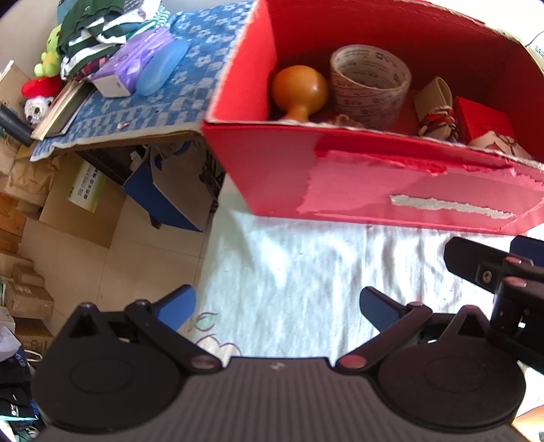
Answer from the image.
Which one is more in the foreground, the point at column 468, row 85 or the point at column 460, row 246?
The point at column 460, row 246

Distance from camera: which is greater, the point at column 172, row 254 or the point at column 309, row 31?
The point at column 172, row 254

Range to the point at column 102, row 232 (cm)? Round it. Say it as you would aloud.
One hundred five centimetres

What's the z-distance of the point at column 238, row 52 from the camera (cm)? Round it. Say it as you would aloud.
Thirteen centimetres

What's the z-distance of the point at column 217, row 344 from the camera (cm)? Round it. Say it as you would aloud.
Twenty centimetres

